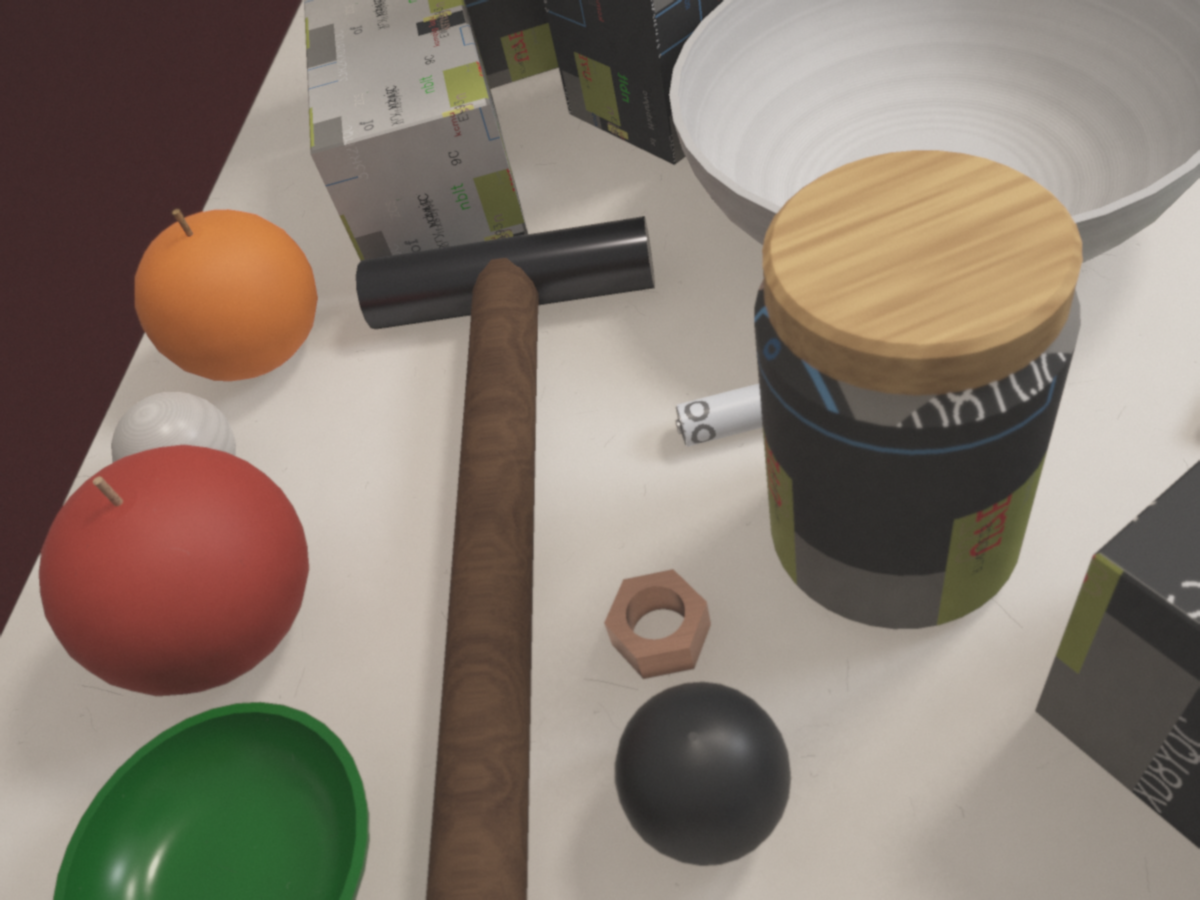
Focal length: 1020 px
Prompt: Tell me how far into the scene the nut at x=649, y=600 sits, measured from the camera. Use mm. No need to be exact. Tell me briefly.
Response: 299 mm or so.

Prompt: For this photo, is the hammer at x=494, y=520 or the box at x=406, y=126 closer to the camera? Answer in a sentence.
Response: The hammer is the nearer one.

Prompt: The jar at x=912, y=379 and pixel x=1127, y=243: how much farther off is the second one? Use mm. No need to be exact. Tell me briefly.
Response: 156 mm more distance.

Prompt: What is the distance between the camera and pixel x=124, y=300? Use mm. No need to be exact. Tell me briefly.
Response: 1584 mm from the camera.

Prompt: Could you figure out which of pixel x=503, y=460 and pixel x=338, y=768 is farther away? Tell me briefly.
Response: Pixel x=503, y=460.

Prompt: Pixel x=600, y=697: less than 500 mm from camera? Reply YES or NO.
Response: YES

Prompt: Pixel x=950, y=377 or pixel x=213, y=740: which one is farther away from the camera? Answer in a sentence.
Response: I think pixel x=213, y=740.

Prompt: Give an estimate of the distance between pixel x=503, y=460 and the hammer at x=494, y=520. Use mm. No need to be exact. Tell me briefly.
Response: About 23 mm.

